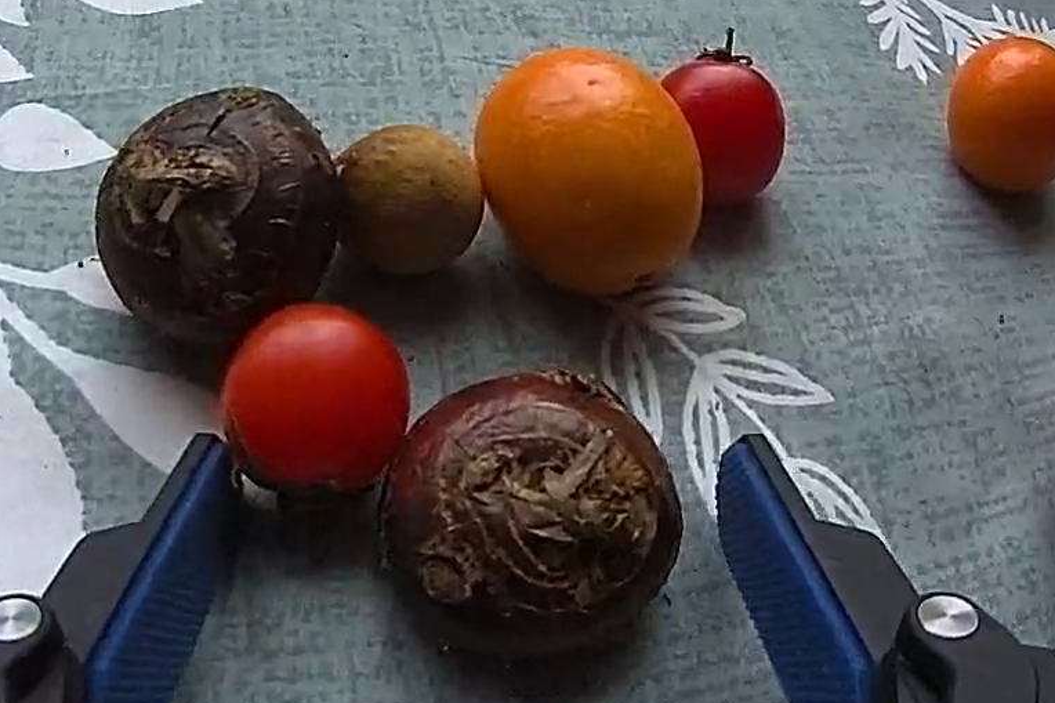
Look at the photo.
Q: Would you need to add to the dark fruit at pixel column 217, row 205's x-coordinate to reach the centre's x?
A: Yes.
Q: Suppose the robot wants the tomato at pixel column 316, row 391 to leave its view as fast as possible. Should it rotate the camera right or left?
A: Right.
